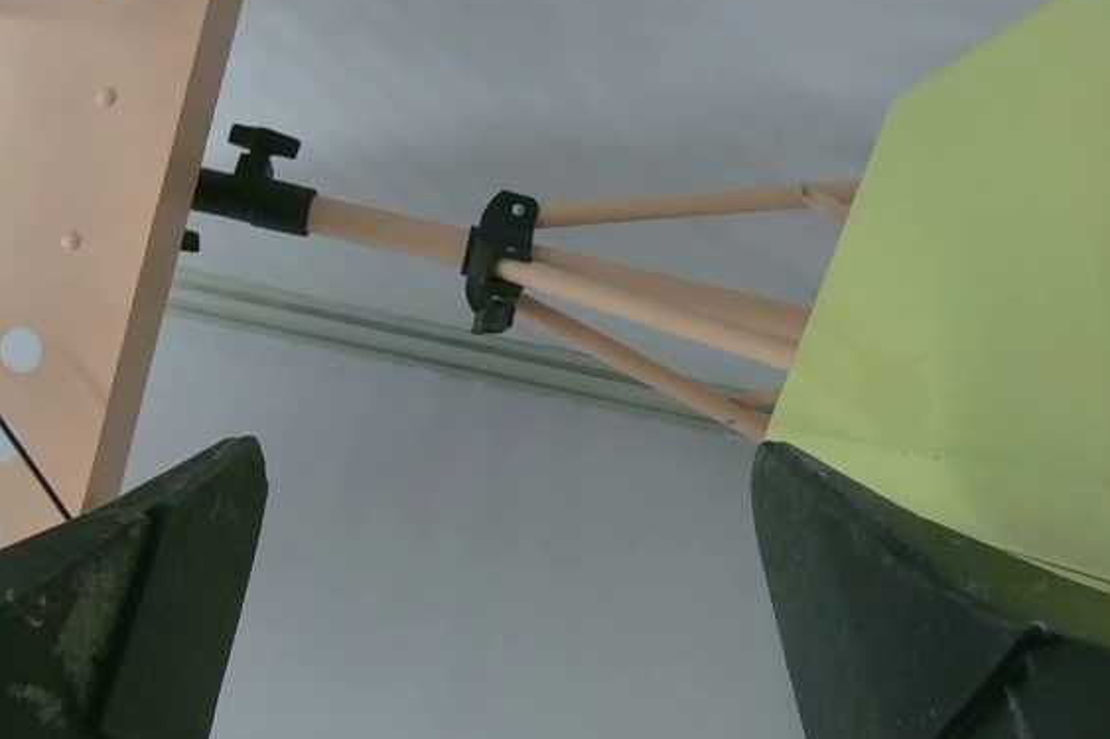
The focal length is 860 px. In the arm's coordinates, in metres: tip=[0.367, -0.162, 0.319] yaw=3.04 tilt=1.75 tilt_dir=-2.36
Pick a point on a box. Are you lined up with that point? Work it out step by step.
Box: pixel (1091, 272)
Where the gripper would land if lowered vertically: (1019, 600)
Gap right in the picture ≈ 0.061 m
Gap up in the picture ≈ 0.021 m
Picture right, in the arm's axes = (cos(yaw), sin(yaw)) = (cos(3.04), sin(3.04)) = (-0.995, 0.101)
Picture up, in the arm's axes = (-sin(yaw), cos(yaw)) = (-0.101, -0.995)
Move = gap right × picture right + gap up × picture up = 0.061 × (-0.995, 0.101) + 0.021 × (-0.101, -0.995) = (-0.063, -0.015) m
New position = tip + move = (0.367, -0.162) + (-0.063, -0.015) = (0.304, -0.177) m
Distance to move = √((-0.063)² + (-0.015)²) = 0.065 m
Lined up (within 0.02 m)? 0.065 ≥ 0.02, so no
